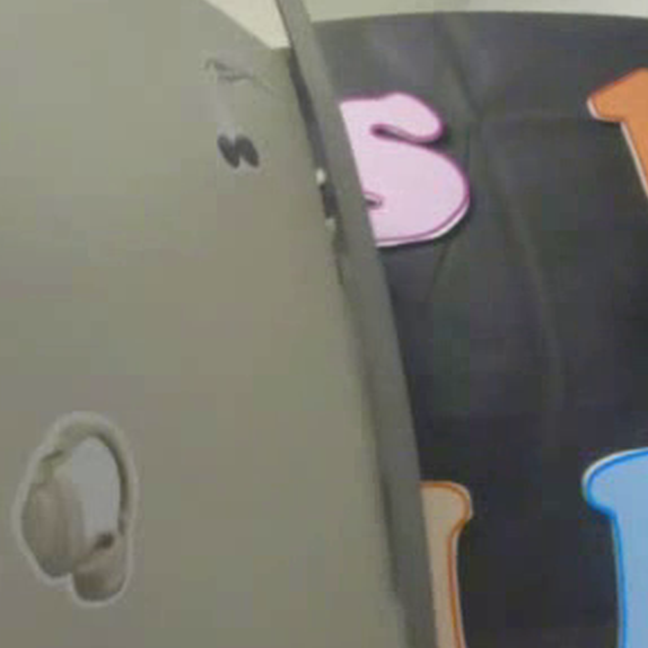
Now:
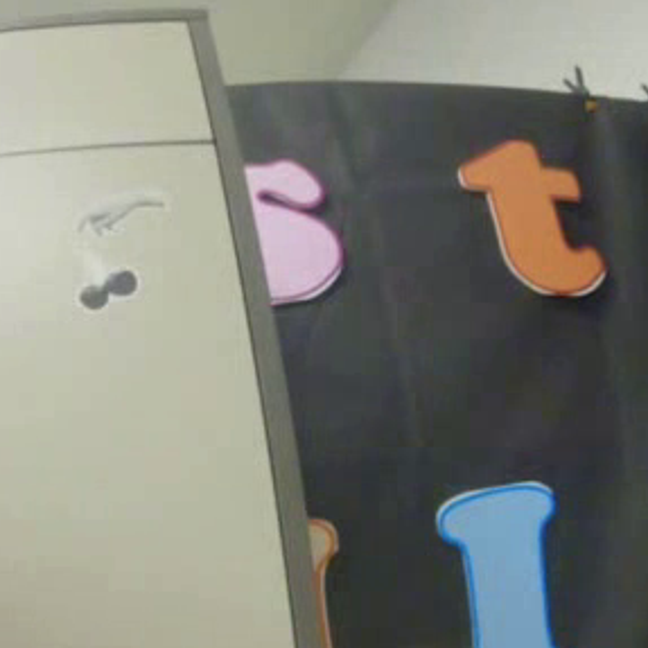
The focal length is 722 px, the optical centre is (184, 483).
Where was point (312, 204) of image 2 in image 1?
[431, 137]
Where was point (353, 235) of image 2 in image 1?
[478, 171]
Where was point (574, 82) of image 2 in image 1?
out of view
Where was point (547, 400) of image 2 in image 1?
out of view
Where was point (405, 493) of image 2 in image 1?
[548, 454]
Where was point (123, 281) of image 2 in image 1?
hidden
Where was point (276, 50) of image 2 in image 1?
out of view
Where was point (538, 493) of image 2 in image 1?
out of view
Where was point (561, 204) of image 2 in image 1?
out of view
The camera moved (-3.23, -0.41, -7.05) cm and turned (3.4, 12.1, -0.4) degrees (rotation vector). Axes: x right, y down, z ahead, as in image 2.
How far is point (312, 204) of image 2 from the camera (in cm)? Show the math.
In image 1: (431, 137)
Lens distortion: too large to triangulate
Estimated depth ≈ 87.3 cm
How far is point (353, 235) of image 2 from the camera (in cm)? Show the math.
In image 1: (478, 171)
Lens distortion: too large to triangulate
Estimated depth ≈ 86.8 cm
